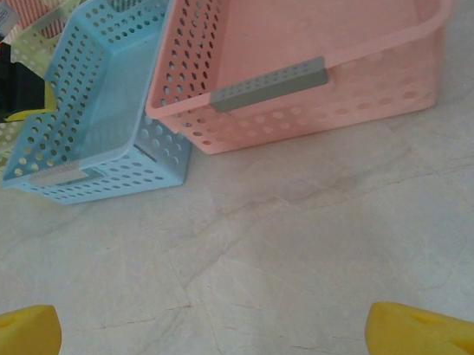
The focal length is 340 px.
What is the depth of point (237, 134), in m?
0.285
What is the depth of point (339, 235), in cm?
23.4
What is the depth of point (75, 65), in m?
0.461
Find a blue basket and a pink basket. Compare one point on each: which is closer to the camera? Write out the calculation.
Blue basket: pixel (84, 165), depth ≈ 29.3 cm
Pink basket: pixel (263, 62), depth ≈ 34.9 cm
Compare the depths: 29.3 < 34.9
Answer: blue basket
